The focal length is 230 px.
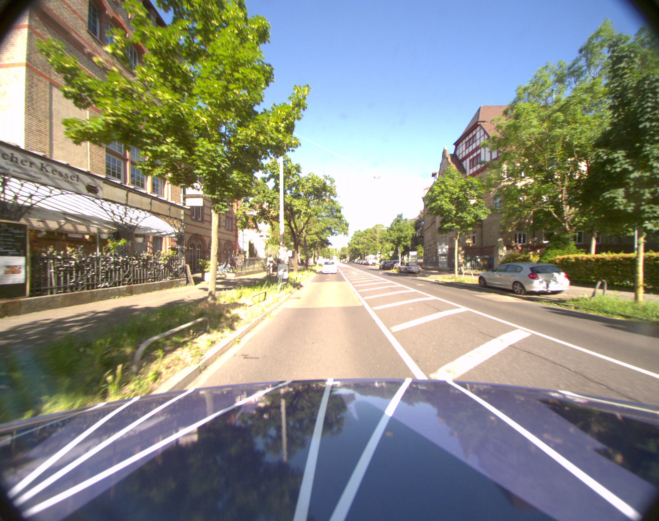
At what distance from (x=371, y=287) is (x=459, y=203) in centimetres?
881

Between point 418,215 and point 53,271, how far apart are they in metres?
80.7

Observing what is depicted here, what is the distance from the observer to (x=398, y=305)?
318 inches

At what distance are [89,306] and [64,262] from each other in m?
1.34

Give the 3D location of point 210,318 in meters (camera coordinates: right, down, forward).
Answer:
(-2.57, 1.19, 4.95)

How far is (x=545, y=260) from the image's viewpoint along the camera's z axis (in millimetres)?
14431

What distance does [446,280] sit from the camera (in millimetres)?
17122

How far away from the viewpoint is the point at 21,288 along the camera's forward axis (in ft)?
17.0

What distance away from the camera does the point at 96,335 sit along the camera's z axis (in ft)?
12.2

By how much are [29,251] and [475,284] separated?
1859 cm

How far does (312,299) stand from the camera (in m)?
10.2

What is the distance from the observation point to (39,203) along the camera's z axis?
18.4 feet

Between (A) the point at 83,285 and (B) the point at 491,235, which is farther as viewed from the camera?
(B) the point at 491,235

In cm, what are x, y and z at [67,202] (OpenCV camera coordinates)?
(-838, -191, 736)

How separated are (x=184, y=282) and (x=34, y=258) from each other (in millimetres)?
5308

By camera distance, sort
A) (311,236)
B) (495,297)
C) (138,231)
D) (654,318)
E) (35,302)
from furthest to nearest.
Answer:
(311,236)
(495,297)
(138,231)
(654,318)
(35,302)

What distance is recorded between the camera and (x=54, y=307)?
572 centimetres

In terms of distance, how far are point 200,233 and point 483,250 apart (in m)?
32.7

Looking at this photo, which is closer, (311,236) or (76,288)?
(76,288)

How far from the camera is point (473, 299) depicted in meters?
9.90

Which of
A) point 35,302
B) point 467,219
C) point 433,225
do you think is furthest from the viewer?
point 433,225

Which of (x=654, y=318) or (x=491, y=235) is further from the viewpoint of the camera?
(x=491, y=235)

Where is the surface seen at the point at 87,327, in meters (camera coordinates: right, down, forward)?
(-5.08, 1.34, 4.83)
